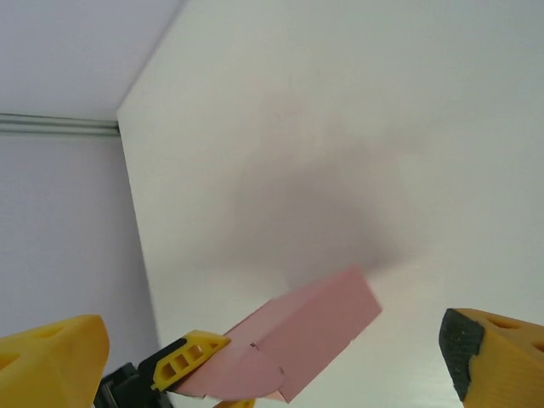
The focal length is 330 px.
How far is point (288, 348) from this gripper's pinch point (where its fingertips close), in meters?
0.132

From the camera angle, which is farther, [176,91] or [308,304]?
[176,91]

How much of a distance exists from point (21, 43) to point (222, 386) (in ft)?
1.949

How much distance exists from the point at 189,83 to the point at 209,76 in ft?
0.178

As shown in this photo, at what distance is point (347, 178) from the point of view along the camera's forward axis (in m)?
0.307

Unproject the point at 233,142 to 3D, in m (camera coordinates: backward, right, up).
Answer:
(-0.428, -0.052, 0.079)

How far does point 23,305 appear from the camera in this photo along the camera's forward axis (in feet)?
2.024

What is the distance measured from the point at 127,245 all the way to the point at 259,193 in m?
0.500

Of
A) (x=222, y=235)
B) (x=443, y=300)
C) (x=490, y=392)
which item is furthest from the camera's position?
(x=222, y=235)

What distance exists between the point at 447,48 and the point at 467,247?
0.142 m

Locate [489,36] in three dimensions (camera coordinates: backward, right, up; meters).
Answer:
(-0.214, 0.140, 0.109)

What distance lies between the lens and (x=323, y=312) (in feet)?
0.758

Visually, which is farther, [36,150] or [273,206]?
[36,150]

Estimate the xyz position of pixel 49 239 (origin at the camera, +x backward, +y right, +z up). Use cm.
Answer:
(-67.5, -45.9, -7.3)

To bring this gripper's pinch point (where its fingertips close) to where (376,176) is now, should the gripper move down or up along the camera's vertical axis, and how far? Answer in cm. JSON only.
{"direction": "up", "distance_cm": 5.9}

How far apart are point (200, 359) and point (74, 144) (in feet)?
2.286

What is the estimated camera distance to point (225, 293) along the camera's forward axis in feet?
1.581

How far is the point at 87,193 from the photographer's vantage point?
29.37 inches

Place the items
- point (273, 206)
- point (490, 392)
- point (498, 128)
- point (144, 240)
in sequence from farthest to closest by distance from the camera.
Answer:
point (144, 240) > point (273, 206) > point (498, 128) > point (490, 392)

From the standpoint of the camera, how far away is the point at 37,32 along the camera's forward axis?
1.618ft

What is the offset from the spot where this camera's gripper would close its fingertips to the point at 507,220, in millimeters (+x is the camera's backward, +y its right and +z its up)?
(-124, 154, 24)

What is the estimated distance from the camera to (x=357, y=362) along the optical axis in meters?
0.321

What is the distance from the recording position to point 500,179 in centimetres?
21.8

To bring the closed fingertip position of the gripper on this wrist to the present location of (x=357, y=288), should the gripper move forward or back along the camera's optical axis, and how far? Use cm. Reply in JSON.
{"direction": "forward", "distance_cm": 15.5}

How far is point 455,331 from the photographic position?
3.47 inches

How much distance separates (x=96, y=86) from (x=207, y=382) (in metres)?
0.652

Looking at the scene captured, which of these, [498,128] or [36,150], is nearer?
[498,128]
